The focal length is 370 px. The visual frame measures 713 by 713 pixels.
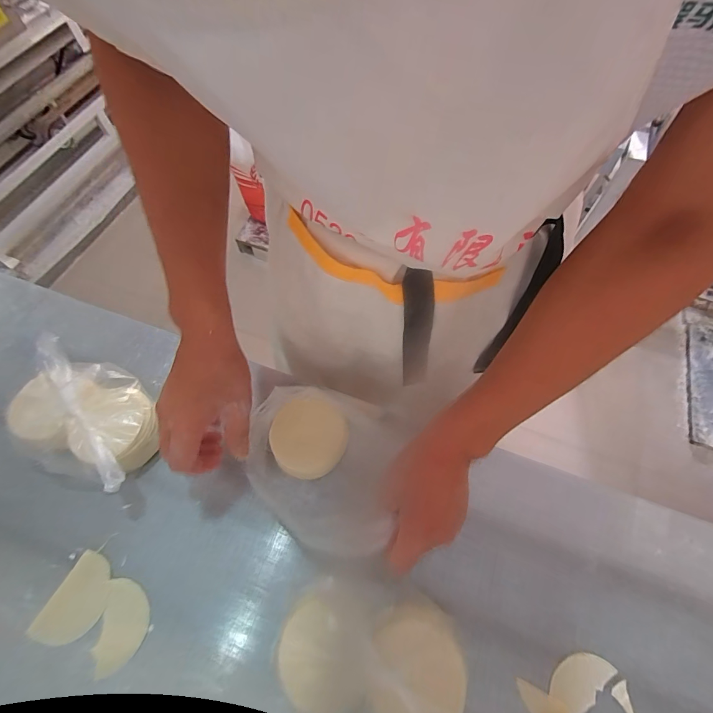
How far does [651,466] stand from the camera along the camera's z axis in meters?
1.256

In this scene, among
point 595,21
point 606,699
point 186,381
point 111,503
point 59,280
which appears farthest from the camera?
point 59,280

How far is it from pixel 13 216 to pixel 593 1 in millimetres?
2425

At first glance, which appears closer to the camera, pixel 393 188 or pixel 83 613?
pixel 393 188

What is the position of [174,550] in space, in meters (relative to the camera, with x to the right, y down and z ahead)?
(-0.205, 0.218, 0.413)

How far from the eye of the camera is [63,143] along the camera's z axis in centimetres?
188.4

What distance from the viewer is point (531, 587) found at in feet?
1.332

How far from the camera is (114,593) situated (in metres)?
0.394

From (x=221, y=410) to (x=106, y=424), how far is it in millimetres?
185

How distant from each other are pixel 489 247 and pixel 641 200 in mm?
119

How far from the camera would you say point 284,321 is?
0.529 metres

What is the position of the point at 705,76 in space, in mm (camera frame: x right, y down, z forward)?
(165, -133, 174)

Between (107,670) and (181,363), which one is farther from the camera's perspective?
(107,670)

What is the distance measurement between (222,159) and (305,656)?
46.4cm

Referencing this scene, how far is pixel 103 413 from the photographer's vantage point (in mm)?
429

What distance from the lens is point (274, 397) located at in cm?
45.5

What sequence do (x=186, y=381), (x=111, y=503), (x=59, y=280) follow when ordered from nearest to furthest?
(x=186, y=381), (x=111, y=503), (x=59, y=280)

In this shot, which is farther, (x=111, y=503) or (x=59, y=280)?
(x=59, y=280)

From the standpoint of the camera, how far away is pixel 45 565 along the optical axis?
40.6 cm

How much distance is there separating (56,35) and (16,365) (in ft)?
6.201

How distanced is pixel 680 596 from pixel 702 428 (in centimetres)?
127.9

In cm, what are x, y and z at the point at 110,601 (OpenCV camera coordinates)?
(-26.2, 26.2, 39.1)

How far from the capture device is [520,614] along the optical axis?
15.51 inches
